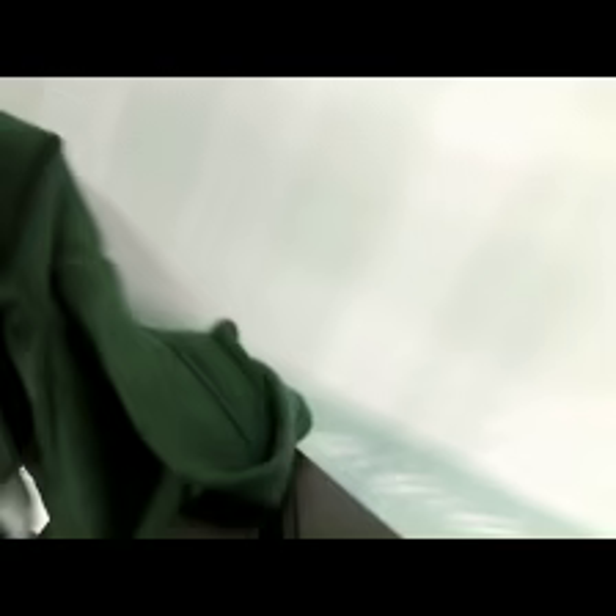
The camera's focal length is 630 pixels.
what depth is the spot at pixel (479, 446) at
Measure in metres. Round it. Answer in JSON.
Answer: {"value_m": 0.26}
How far off is the spot at pixel (405, 116) from whoever took this picture? Measure in metres. Round it. Answer in JSON.
Answer: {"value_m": 0.24}
Depth estimate for the spot at pixel (562, 347), please. Measure in metres. Round it. Answer in JSON.
Answer: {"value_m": 0.24}
